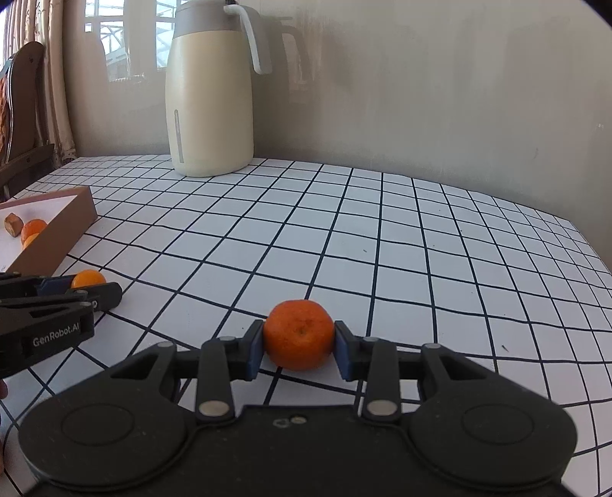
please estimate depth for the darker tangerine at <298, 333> Approximately 127 mm.
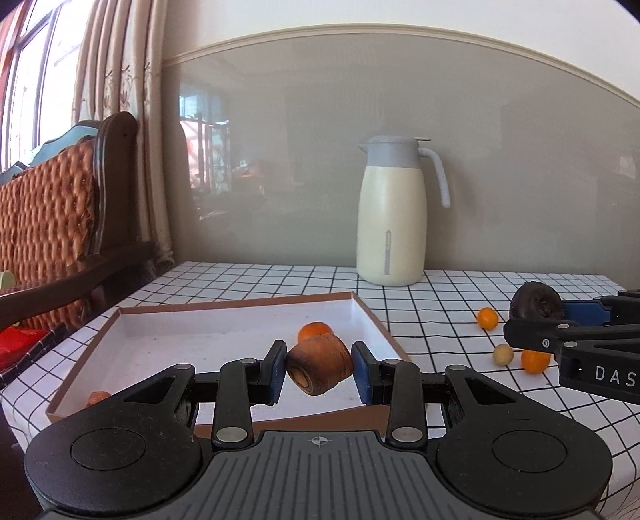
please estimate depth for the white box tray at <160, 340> Approximately 359 mm.
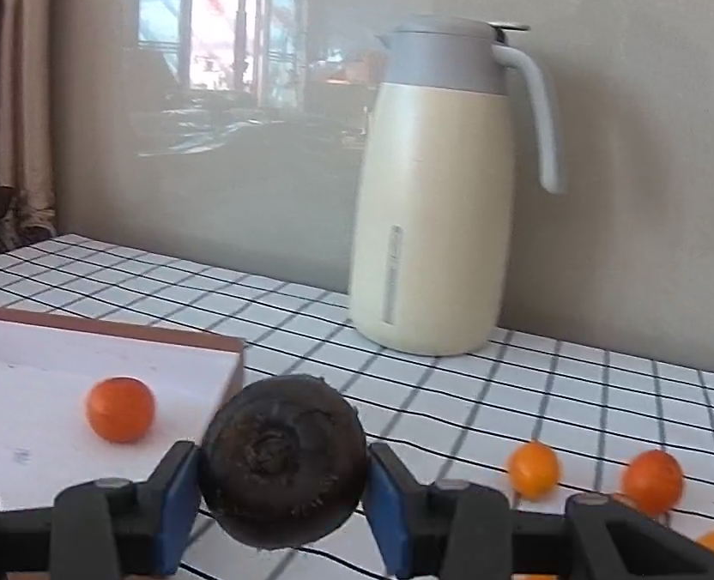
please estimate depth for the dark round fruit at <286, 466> Approximately 127 mm.
